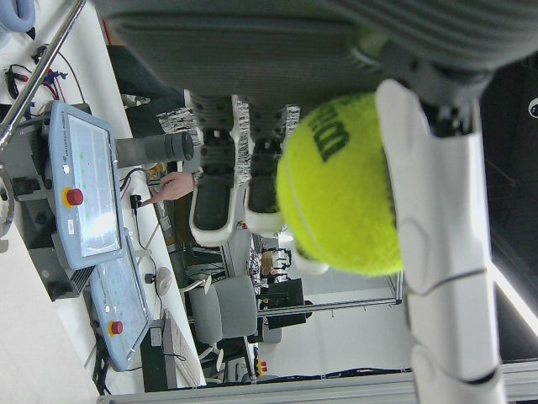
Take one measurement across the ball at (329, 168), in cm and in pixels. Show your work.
Actual size ≈ 4.6 cm
Edges: (319, 106), (346, 270)
Apparent size = √((346 - 319)² + (270 - 106)²) = 166 px
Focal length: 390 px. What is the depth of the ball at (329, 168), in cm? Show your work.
Distance = focal length · actual size / apparent size = 390 · 4.6 / 166 = 10.8 cm
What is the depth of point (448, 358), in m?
0.076
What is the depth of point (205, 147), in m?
0.178
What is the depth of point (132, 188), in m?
1.215
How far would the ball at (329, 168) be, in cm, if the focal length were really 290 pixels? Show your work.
Distance = focal length · actual size / apparent size = 290 · 4.6 / 166 = 8.0 cm
